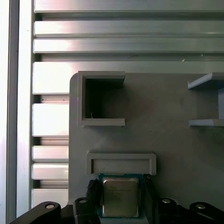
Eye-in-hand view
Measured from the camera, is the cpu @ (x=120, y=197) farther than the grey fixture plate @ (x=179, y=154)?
Nope
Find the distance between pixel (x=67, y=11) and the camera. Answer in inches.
7 inches
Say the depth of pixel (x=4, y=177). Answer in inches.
7 inches
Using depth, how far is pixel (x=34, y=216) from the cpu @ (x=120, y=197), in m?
0.07 meters
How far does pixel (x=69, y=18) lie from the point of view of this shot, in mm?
180 millimeters
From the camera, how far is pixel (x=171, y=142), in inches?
7 inches
